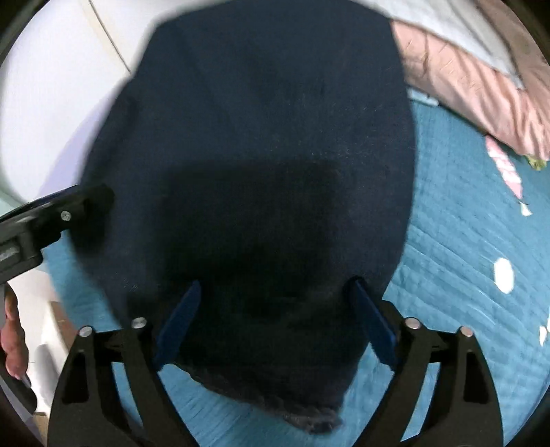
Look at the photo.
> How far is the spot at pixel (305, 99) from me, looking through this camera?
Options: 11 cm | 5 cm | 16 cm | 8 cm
11 cm
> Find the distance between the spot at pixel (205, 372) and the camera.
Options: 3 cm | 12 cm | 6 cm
12 cm
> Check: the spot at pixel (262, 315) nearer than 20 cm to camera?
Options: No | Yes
Yes
